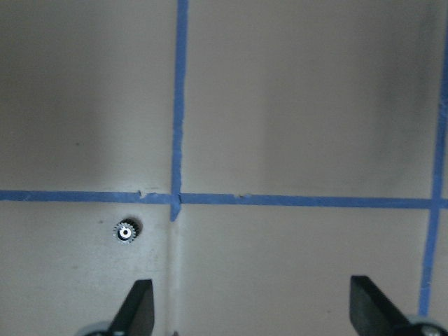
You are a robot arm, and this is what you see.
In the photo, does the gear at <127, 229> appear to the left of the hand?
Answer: yes
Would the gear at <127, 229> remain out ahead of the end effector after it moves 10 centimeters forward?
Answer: yes
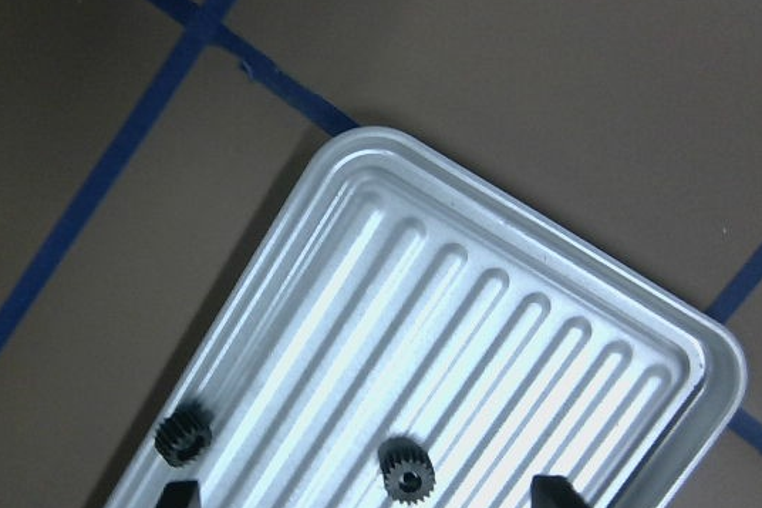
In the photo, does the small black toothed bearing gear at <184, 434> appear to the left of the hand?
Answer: yes
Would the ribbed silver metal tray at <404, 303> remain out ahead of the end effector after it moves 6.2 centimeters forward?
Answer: yes
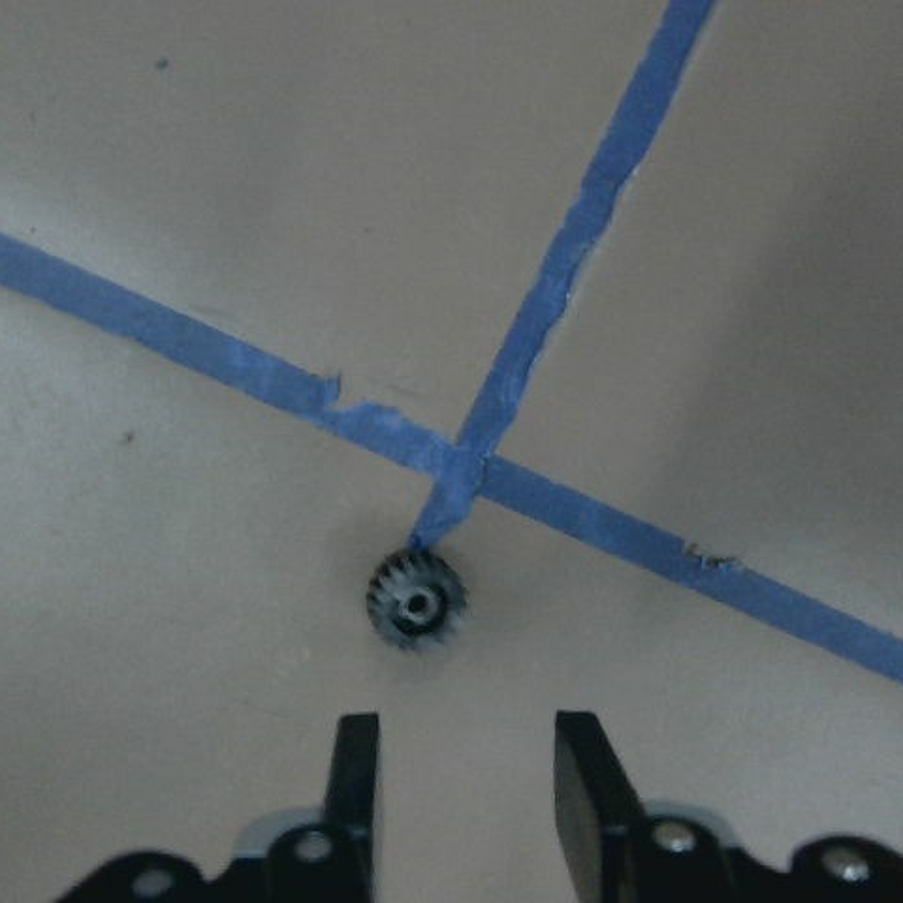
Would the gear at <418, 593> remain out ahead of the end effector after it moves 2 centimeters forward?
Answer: yes
